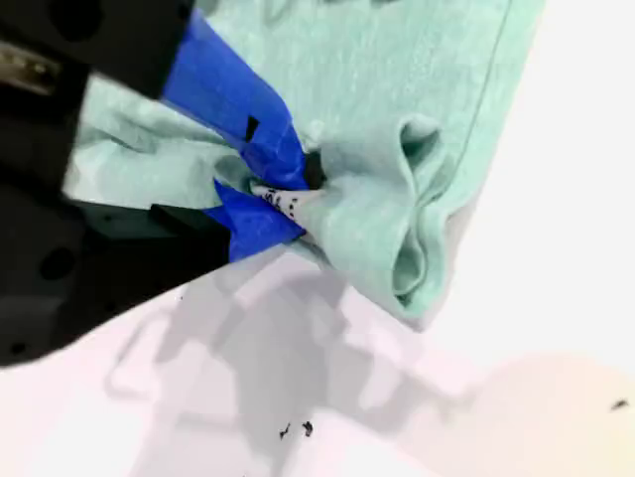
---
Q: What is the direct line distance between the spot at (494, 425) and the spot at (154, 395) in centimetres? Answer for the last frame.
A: About 10.2 centimeters.
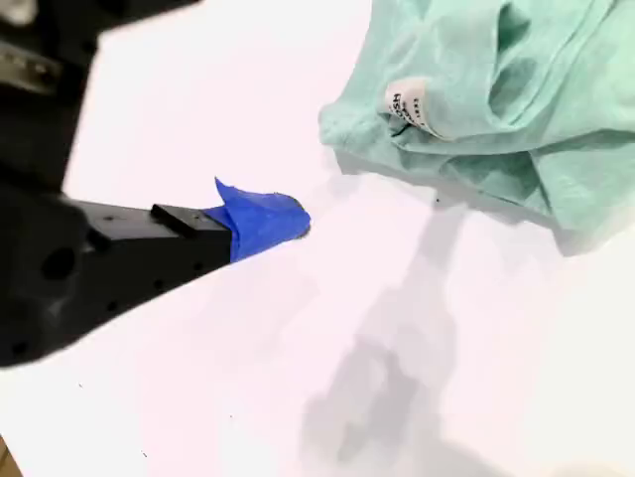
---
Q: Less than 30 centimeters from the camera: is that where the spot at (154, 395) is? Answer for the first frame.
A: yes
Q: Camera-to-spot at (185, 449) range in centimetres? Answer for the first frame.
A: Roughly 13.0 centimeters.
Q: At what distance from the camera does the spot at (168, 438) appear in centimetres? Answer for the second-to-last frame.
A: Approximately 13.3 centimeters.
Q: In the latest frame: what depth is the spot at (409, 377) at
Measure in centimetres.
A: About 16.0 centimeters.
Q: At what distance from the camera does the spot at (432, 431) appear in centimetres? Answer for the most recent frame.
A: It's 14.9 centimeters away.
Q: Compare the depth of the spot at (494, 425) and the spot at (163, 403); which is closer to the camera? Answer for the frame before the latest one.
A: The spot at (494, 425) sits closer.
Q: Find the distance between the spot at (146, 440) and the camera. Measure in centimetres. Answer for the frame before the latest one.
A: Looks like 13.5 centimeters.
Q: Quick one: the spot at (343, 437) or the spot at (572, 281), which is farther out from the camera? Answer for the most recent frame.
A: The spot at (343, 437) is the more distant one.
